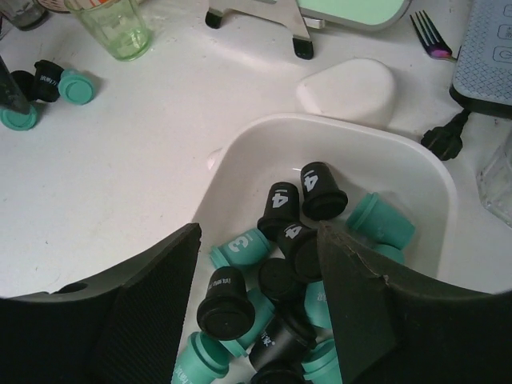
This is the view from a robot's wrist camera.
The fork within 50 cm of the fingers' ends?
Yep

